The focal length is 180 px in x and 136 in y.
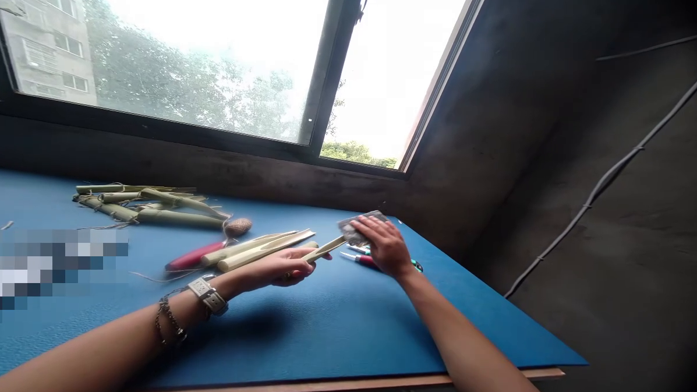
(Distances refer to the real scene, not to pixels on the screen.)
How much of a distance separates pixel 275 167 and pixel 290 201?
0.655ft

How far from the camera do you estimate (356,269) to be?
37.9 centimetres

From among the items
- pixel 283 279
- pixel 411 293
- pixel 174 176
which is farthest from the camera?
pixel 174 176

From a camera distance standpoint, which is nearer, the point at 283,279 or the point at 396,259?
the point at 283,279

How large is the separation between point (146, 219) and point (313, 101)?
0.674m

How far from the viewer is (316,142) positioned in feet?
2.288

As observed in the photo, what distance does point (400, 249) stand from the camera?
308 millimetres

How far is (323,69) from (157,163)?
735 mm

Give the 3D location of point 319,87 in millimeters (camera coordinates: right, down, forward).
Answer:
(-104, -506, 632)

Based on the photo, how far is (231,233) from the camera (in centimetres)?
38.5

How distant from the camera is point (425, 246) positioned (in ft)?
1.896

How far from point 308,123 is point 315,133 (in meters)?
0.052

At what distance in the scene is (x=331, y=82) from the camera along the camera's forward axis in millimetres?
627

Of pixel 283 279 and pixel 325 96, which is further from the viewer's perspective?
pixel 325 96

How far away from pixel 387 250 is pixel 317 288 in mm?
148

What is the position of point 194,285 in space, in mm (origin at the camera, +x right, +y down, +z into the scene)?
(-178, 137, 196)

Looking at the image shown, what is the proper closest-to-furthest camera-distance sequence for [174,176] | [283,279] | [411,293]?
[283,279]
[411,293]
[174,176]

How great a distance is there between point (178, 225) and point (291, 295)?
32.7cm

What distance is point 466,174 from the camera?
34.11 inches

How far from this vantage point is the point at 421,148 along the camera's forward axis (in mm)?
787

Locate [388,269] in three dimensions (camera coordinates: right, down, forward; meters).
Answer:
(0.065, 0.160, 0.304)

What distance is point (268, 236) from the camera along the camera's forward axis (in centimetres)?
41.0
